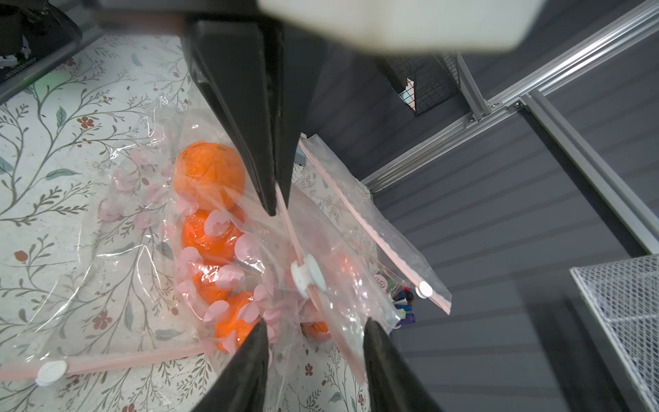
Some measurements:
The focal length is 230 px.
Question: How far do you reckon the surface at (131, 299) is from the surface at (553, 118)? [meters] A rough figure will do. Return JSON.
Answer: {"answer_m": 0.79}

Question: Give the 3D distance separating the surface at (537, 125) and the surface at (579, 156). [meters] A rough figure will do. Return JSON.
Answer: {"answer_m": 0.13}

Question: How far does the surface at (553, 118) lie from the point of view of this shot? [meters] A rough figure will do. Return JSON.
Answer: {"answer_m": 0.49}

